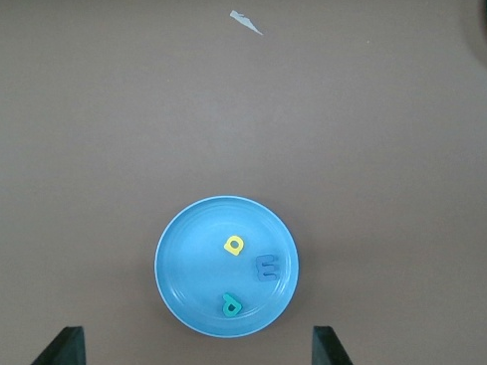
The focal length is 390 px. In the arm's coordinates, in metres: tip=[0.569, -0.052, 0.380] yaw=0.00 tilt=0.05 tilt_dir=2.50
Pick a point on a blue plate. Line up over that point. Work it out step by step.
Blue plate: pixel (186, 254)
Spot straight below the gripper: (227, 217)
Gap right in the picture ≈ -0.059 m
Gap up in the picture ≈ -0.052 m
Picture right, in the arm's axes = (cos(yaw), sin(yaw)) = (cos(0.00), sin(0.00)) = (1.000, 0.000)
Picture up, in the arm's axes = (-sin(yaw), cos(yaw)) = (0.000, 1.000)
Move = gap right × picture right + gap up × picture up = -0.059 × (1.000, 0.000) + (-0.052) × (0.000, 1.000) = (-0.059, -0.052) m
Goal = tip + move = (0.569, -0.052) + (-0.059, -0.052) = (0.510, -0.104) m
Length of the move = √((-0.059)² + (-0.052)²) = 0.079 m
Lined up before the move (within 0.02 m)? 0.079 ≥ 0.02, so no
